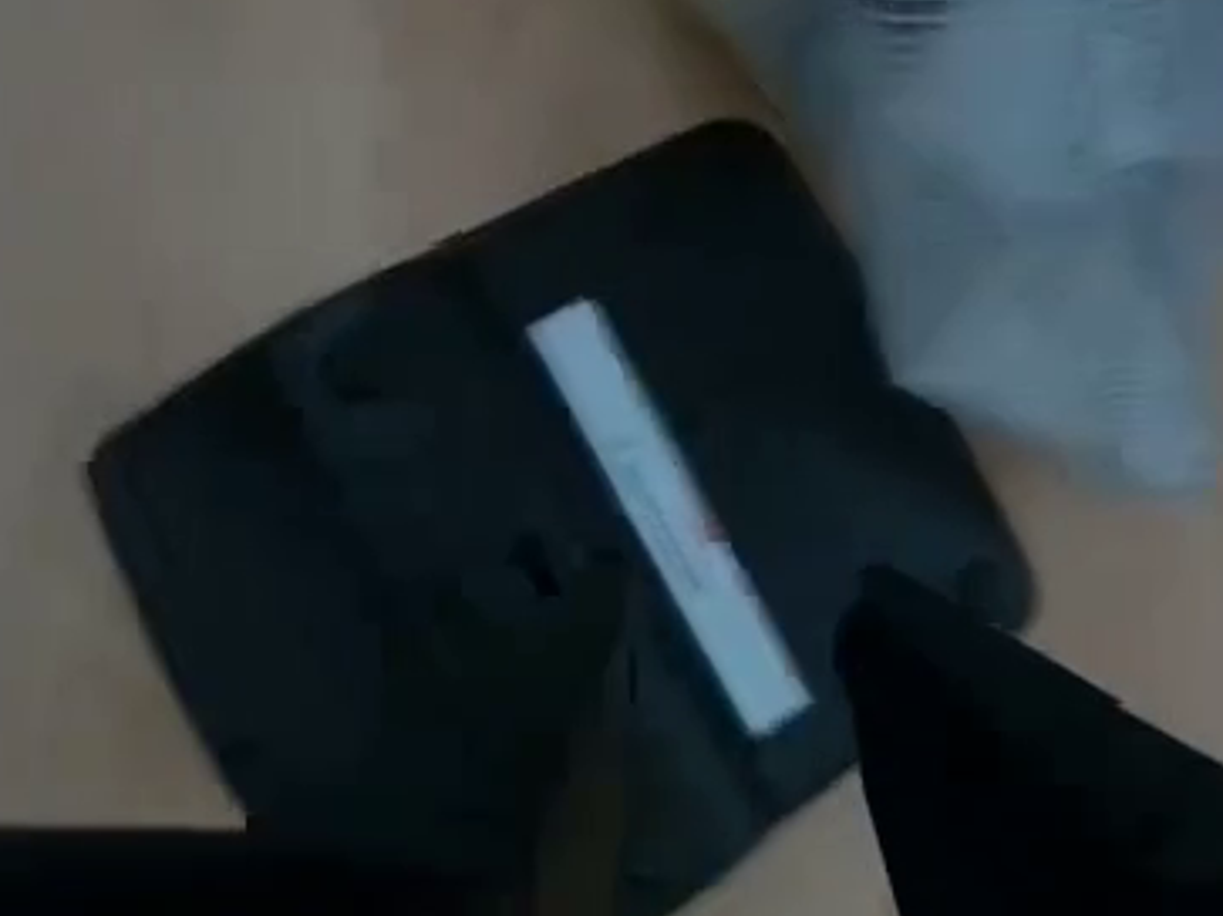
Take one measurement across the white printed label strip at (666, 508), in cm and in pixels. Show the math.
Actual size: about 7.7 cm
Edge pixels: (557, 310), (785, 723)
Size in the image = sqrt((785 - 557)^2 + (723 - 310)^2) = 472 px
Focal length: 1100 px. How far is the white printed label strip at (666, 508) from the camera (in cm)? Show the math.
Depth = focal length * actual size / size in the image = 1100 * 7.7 / 472 = 17.9 cm
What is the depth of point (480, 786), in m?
0.063
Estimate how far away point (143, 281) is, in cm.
20.1
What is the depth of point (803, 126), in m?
0.209
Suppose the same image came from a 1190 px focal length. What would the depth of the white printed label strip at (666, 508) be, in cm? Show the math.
Depth = focal length * actual size / size in the image = 1190 * 7.7 / 472 = 19.4 cm
